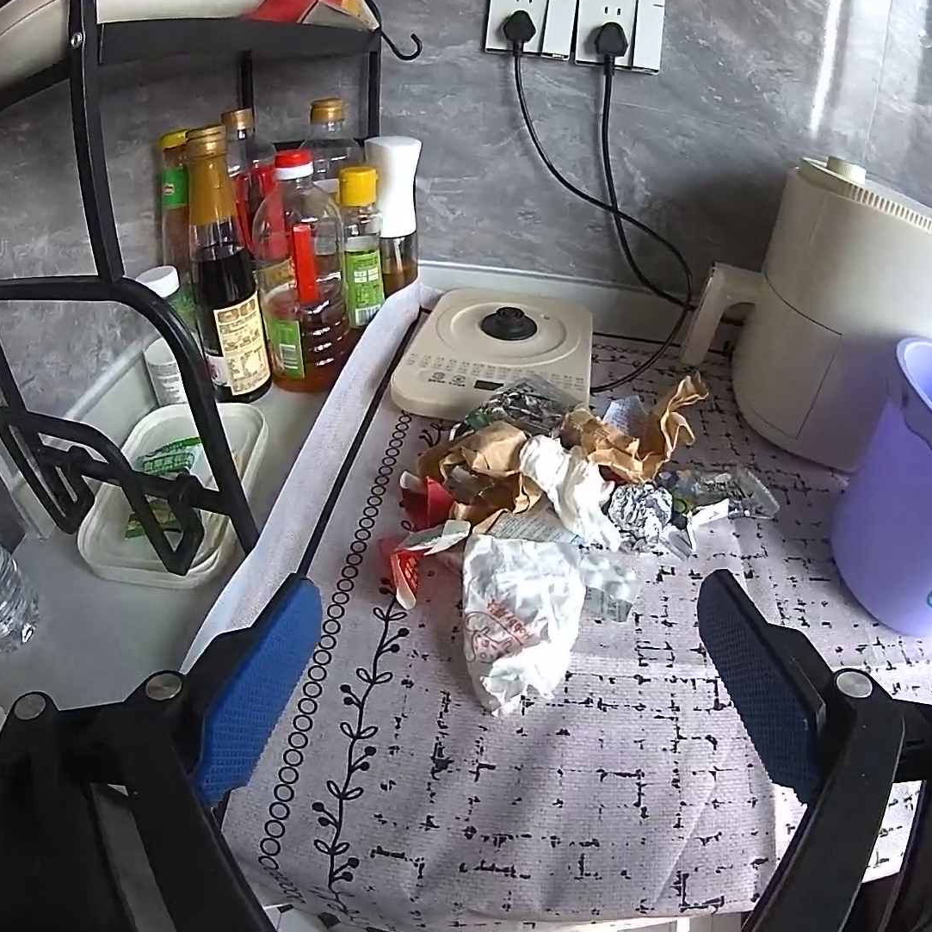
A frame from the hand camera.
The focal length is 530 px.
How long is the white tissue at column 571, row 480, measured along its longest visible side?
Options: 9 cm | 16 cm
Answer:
9 cm
